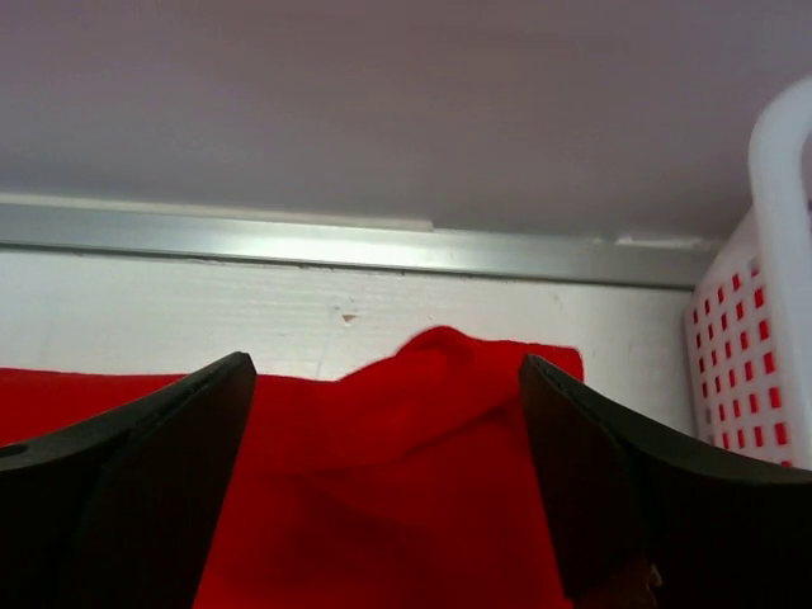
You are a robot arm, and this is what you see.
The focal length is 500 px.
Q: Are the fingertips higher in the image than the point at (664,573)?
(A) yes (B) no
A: (A) yes
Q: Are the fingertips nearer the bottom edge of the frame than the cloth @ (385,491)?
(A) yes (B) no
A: (B) no
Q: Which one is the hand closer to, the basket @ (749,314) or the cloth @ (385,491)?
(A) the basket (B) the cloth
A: (B) the cloth
